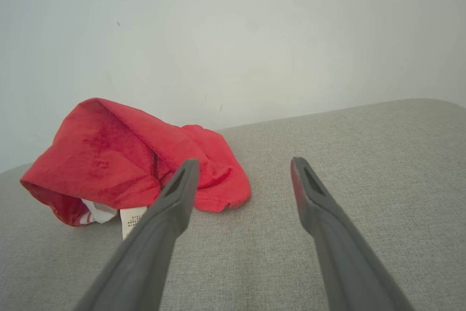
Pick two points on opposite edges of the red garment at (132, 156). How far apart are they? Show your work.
Real size ~ 12.2 cm
Opposite edges: (127, 105), (137, 207)
Size in the image = sqrt((137 - 127)**2 + (207 - 105)**2) = 102 px
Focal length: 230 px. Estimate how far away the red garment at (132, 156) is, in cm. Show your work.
Distance = focal length * real size / size in the image = 230 * 12.2 / 102 = 27.5 cm
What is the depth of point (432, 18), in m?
0.51
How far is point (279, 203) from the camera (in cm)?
25.0
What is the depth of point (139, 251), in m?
0.07
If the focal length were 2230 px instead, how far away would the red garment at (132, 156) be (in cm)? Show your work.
Distance = focal length * real size / size in the image = 2230 * 12.2 / 102 = 266.7 cm
